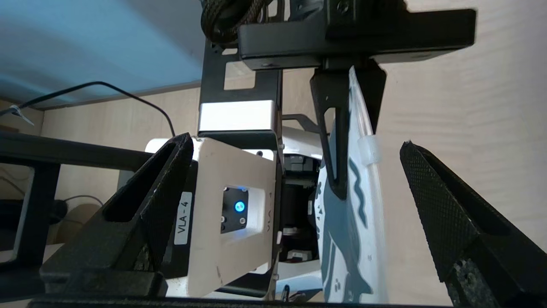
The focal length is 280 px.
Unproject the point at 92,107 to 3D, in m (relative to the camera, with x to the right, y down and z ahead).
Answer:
(-1.220, -0.313, 1.841)

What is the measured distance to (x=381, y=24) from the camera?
127 mm

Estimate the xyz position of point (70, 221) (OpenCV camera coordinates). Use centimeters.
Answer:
(-121.9, 41.1, 163.3)

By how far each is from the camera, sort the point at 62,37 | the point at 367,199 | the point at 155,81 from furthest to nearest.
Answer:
the point at 155,81, the point at 62,37, the point at 367,199

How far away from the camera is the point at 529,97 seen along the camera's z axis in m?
0.264

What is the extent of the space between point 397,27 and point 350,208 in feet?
0.291

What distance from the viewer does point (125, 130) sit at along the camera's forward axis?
5.457 ft

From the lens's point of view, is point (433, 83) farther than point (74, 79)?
No

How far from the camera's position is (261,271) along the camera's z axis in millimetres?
443

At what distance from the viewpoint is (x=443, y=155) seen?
0.277 metres

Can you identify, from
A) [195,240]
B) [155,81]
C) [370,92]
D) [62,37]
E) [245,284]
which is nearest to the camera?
[370,92]

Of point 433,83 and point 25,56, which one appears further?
point 25,56

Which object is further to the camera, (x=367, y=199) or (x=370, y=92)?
(x=370, y=92)

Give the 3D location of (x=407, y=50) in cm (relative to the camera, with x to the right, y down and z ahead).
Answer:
(6.8, -5.3, 13.9)

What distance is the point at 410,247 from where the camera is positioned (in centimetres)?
26.6

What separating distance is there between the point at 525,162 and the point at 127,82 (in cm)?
158.9

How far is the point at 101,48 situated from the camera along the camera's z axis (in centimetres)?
113.2

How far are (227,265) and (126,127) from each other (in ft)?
5.392

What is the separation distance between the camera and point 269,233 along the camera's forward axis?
44.3cm

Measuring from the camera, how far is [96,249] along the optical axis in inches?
2.56

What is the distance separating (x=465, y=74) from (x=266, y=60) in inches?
9.99

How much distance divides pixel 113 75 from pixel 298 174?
1.072m

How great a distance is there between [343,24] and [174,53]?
1.196m
